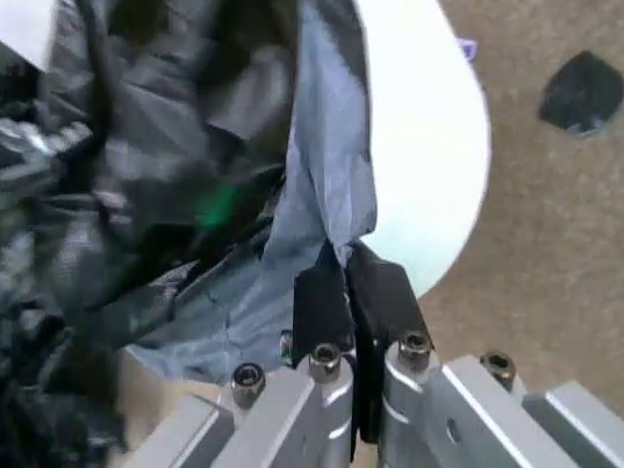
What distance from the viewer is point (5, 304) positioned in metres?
0.67

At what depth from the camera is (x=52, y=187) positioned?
0.815ft

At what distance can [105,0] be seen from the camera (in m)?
0.25

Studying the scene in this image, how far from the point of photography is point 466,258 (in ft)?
1.29

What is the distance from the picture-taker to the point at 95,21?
265mm

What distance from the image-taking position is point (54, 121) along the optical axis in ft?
0.89
